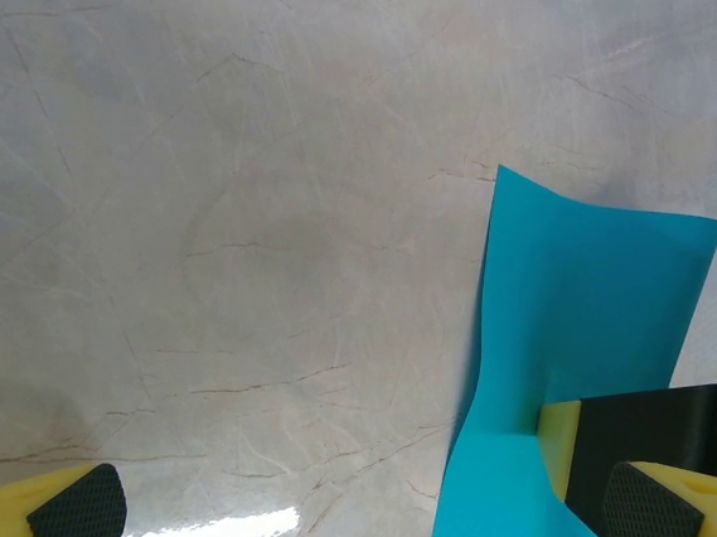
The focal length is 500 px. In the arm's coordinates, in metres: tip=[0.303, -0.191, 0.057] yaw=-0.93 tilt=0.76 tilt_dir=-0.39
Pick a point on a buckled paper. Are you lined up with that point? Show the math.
Buckled paper: at (580, 314)
Spot straight below the gripper: (260, 434)
Error right in the picture ≈ 0.149 m
Error up in the picture ≈ 0.019 m
Picture right, in the arm's axes = (cos(yaw), sin(yaw)) = (cos(-0.93), sin(-0.93)) = (0.598, -0.802)
Picture up, in the arm's axes = (-sin(yaw), cos(yaw)) = (0.802, 0.598)
Move = error right × picture right + error up × picture up = 0.149 × (0.598, -0.802) + 0.019 × (0.802, 0.598) = (0.104, -0.108) m
Target = tip + move = (0.303, -0.191) + (0.104, -0.108) = (0.407, -0.299) m
Length of the move = √(0.104² + (-0.108)²) = 0.150 m
Lined up (within 0.02 m)? 0.150 ≥ 0.02, so no
